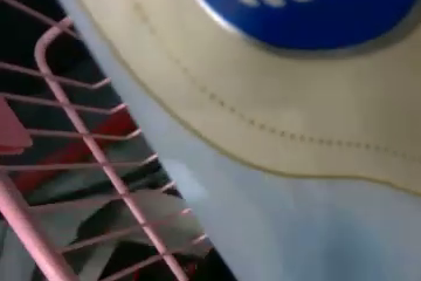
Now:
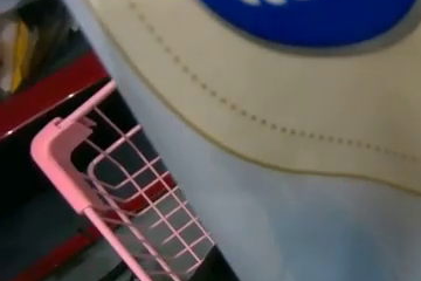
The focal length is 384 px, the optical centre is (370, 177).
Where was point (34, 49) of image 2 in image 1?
out of view
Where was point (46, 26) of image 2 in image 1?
out of view
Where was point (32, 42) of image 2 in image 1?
out of view
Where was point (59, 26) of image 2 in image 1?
out of view
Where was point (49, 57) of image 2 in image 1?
out of view
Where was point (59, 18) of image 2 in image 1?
out of view
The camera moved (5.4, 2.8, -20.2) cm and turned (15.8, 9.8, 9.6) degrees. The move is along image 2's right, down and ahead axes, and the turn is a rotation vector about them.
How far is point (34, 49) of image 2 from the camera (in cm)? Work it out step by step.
In image 1: out of view, so can't triangulate
Depth ~ 53.6 cm
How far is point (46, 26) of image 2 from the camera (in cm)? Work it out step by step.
In image 1: out of view, so can't triangulate
Depth ~ 52.9 cm
